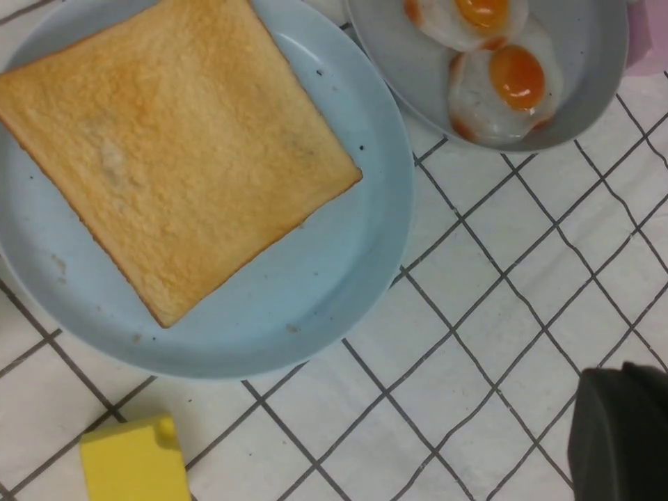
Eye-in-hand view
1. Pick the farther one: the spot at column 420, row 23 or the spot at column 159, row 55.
the spot at column 420, row 23
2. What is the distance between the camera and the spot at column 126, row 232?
~26.3 cm
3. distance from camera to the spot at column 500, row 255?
~34.7 cm
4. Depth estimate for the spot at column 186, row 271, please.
~27.2 cm
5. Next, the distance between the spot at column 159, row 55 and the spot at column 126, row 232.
~7.6 cm
